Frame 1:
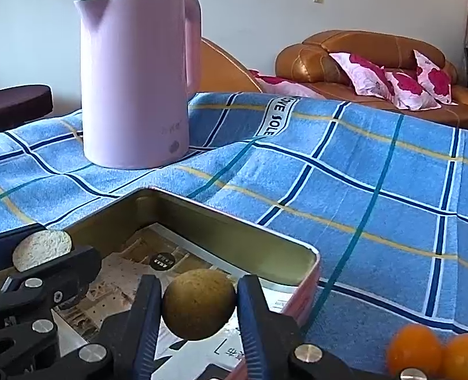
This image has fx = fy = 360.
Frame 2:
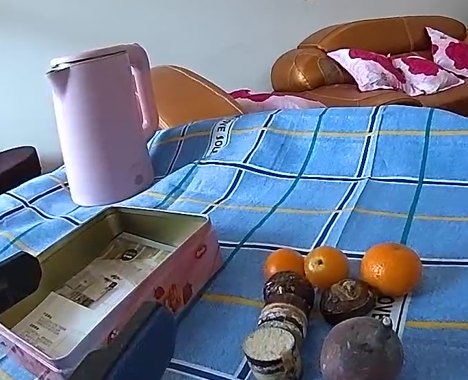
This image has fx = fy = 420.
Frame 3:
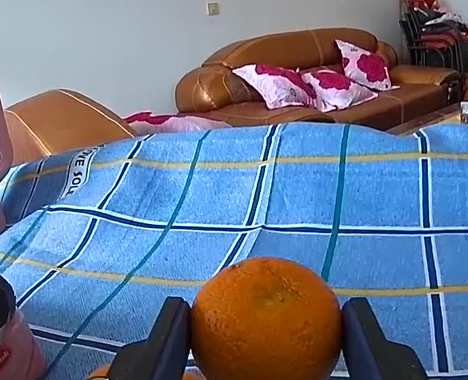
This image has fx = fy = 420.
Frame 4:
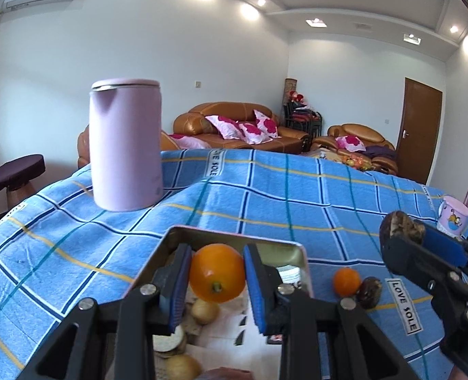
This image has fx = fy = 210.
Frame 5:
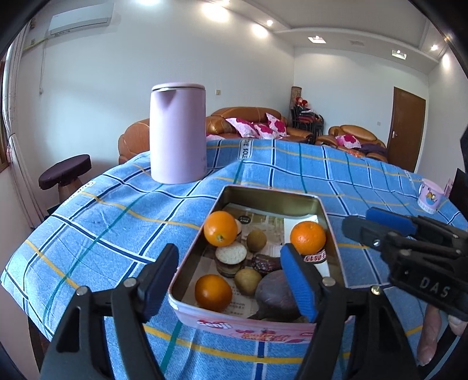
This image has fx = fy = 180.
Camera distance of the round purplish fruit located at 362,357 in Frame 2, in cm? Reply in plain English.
Along the camera's viewing axis, the round purplish fruit located at 362,357 in Frame 2 is 20.5 cm out.
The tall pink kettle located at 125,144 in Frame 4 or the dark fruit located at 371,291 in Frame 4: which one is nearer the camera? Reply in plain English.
Of the tall pink kettle located at 125,144 in Frame 4 and the dark fruit located at 371,291 in Frame 4, the camera is closer to the dark fruit.
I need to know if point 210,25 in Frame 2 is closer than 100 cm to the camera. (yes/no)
no
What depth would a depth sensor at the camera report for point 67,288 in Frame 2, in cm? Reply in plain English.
The depth of point 67,288 in Frame 2 is 40.0 cm.
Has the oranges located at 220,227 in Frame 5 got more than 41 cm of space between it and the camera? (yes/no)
no
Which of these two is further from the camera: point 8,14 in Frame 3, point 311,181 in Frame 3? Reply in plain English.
Of point 8,14 in Frame 3 and point 311,181 in Frame 3, the camera is farther from point 8,14 in Frame 3.
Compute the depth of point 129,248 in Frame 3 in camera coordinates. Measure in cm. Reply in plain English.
Point 129,248 in Frame 3 appears at a camera distance of 37.2 cm.
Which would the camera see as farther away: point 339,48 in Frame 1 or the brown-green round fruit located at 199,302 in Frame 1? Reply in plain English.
Of the two, point 339,48 in Frame 1 and the brown-green round fruit located at 199,302 in Frame 1, the farther is point 339,48 in Frame 1.
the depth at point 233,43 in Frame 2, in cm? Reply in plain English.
Looking through the camera, point 233,43 in Frame 2 is about 259.9 cm away.
